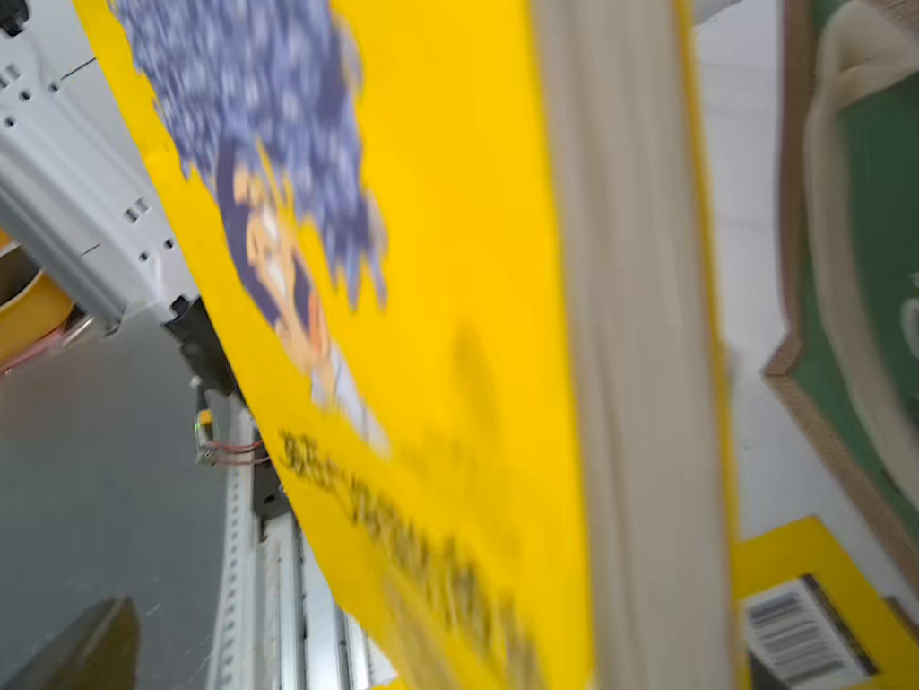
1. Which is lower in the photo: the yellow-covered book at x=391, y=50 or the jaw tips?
The jaw tips.
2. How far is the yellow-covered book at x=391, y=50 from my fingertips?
Approximately 82 mm.
